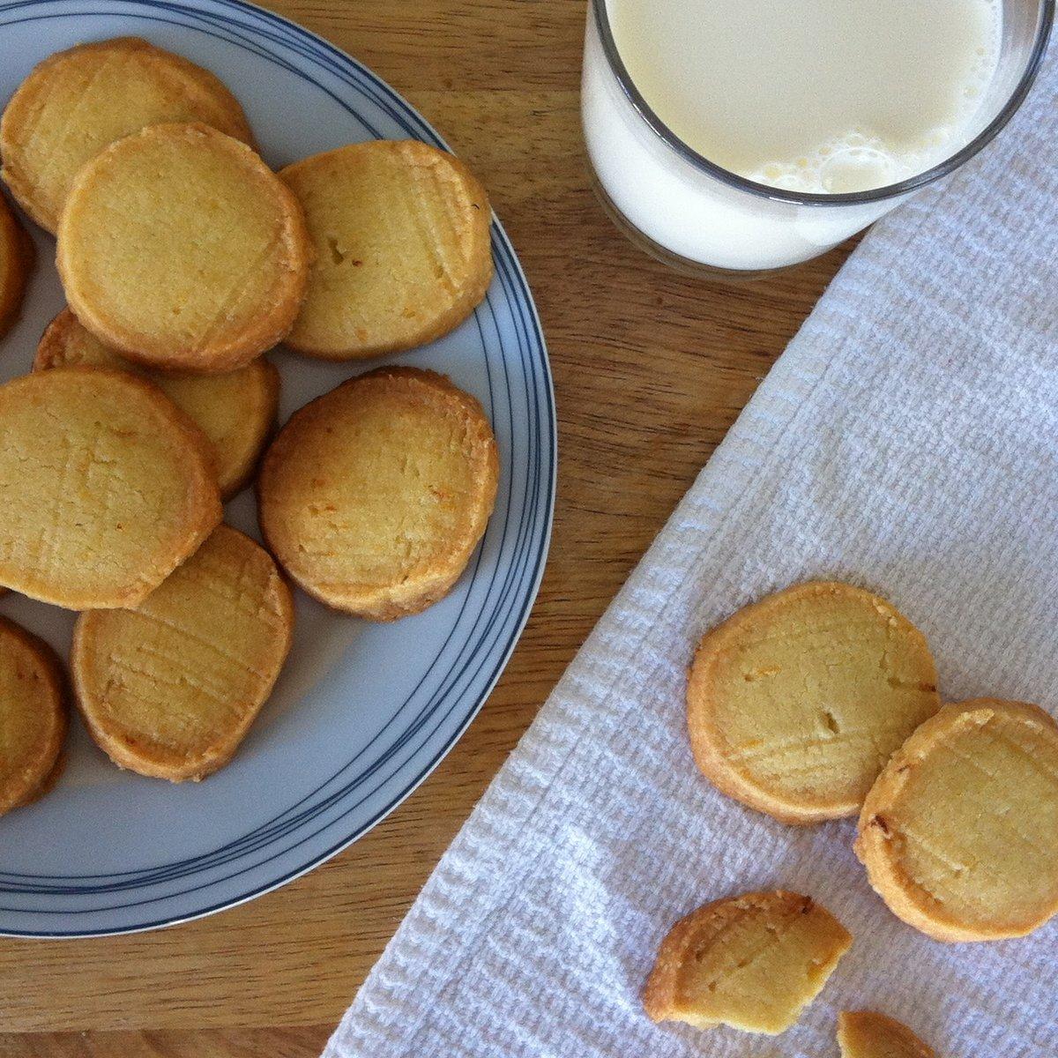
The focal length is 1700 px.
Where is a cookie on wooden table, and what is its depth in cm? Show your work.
Pixel: (808, 699)
Endpoints: (708, 776), (909, 621)
Apparent size = √((909 − 708)² + (776 − 621)²) = 254 px
Physical size ≈ 5.2 cm
Depth = focal length × physical size ÷ apparent size = 1700 × 5.2 ÷ 254 = 34.8 cm
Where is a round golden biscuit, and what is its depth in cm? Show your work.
Pixel: (185, 662)
Endpoints: (109, 756), (270, 556)
Apparent size = √((270 − 109)² + (756 − 556)²) = 257 px
Physical size ≈ 5.1 cm
Depth = focal length × physical size ÷ apparent size = 1700 × 5.1 ÷ 257 = 33.7 cm
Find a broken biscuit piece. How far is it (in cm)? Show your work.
Pixel: (745, 963)
Endpoints: (644, 994), (846, 931)
Apparent size = √((846 − 644)² + (994 − 931)²) = 212 px
Physical size ≈ 4.4 cm
Depth = focal length × physical size ÷ apparent size = 1700 × 4.4 ÷ 212 = 35.3 cm
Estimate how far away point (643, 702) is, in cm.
36.0
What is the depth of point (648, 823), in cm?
35.9
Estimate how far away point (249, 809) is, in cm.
34.4
